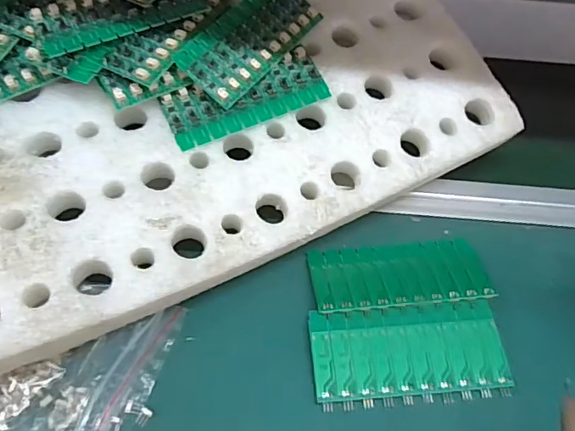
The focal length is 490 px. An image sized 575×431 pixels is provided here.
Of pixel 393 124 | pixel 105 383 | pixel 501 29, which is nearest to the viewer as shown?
pixel 105 383

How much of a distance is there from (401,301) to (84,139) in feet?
0.91

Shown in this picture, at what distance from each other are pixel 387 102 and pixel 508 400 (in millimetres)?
249

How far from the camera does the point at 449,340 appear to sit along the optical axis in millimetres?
368

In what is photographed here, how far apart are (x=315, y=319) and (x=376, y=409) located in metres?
0.07

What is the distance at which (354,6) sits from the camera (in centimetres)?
45.8

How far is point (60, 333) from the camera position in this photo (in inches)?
12.47

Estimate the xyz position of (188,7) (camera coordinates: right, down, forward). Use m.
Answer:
(-0.087, -0.185, 0.421)

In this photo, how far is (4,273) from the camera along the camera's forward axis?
325 mm

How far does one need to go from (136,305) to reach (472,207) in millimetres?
305

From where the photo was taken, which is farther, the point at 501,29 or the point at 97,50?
the point at 501,29

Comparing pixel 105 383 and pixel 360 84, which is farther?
pixel 360 84

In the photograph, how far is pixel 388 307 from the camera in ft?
1.23

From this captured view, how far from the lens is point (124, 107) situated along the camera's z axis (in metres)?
0.39

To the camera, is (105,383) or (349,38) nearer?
(105,383)

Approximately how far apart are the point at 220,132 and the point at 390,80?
0.16 meters

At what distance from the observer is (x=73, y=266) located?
341mm

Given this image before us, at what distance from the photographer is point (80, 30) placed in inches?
15.45

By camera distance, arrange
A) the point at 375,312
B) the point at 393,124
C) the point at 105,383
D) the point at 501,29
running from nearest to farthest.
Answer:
the point at 105,383
the point at 375,312
the point at 393,124
the point at 501,29

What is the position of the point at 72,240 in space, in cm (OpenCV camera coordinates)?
(-15.1, 1.6, 35.1)

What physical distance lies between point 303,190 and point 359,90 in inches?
4.31

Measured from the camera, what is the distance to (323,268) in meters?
0.40

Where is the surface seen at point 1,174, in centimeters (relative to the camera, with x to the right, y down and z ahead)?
(-21.0, -3.1, 36.3)
